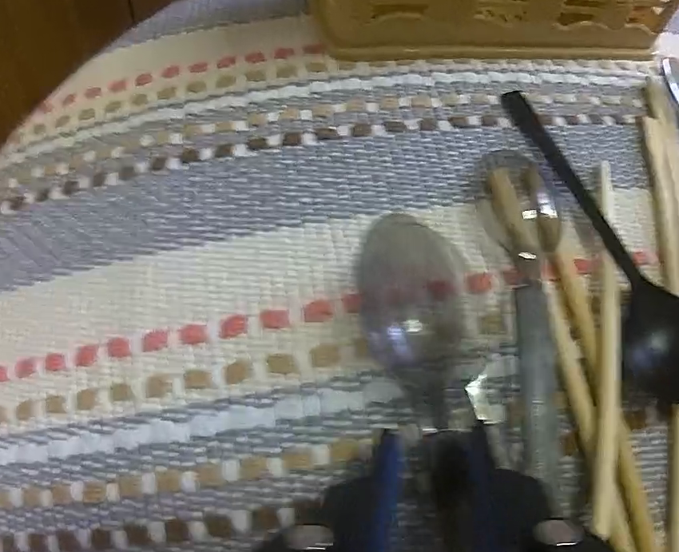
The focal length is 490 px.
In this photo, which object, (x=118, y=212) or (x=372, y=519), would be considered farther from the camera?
(x=118, y=212)

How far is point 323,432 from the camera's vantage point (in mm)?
133

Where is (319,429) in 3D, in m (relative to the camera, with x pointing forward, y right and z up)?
(0.134, -0.006, -0.043)

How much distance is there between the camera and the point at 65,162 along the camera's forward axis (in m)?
0.18

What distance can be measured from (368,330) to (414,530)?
0.06 m

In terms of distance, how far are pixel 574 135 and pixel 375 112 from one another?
8.4cm

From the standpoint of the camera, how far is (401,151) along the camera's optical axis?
0.18 m

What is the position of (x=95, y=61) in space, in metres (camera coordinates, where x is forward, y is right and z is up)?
(0.211, -0.128, 0.109)

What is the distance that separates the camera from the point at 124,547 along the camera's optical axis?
0.12 m

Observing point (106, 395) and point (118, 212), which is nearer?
point (106, 395)

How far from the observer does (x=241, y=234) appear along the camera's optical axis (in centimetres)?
16.3

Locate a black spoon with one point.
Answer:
[671,347]

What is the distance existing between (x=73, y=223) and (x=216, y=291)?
6.9 centimetres

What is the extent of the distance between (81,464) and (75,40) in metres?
0.27

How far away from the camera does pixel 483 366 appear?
5.54 inches

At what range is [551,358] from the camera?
0.462ft

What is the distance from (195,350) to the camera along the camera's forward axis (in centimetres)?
14.4

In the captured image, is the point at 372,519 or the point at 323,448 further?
the point at 323,448
